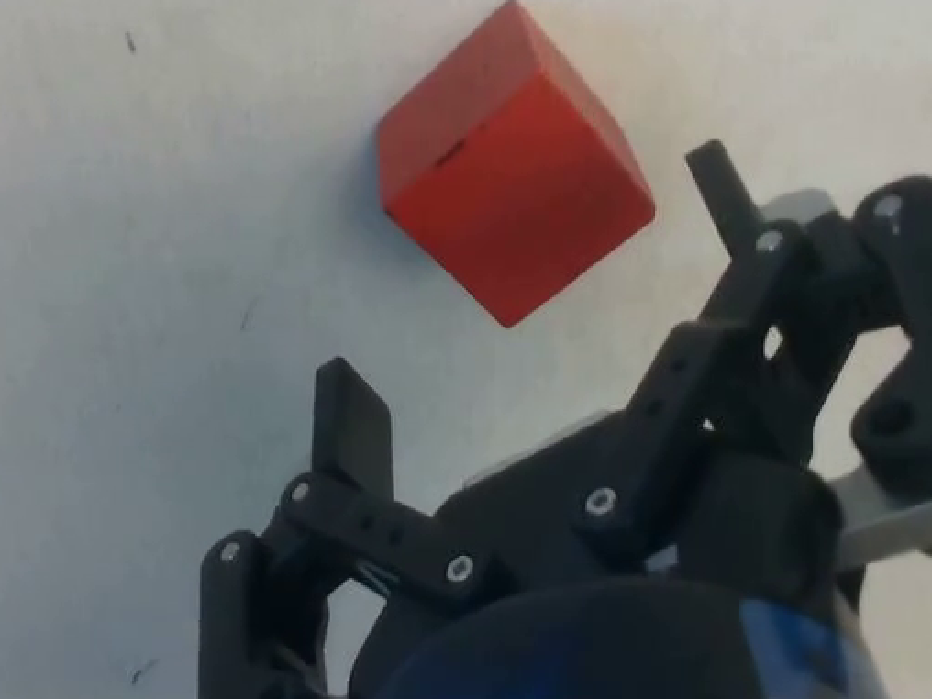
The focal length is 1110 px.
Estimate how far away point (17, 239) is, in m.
0.325
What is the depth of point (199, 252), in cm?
32.8
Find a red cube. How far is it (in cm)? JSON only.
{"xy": [510, 177], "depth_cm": 26.0}
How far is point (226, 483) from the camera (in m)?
0.383
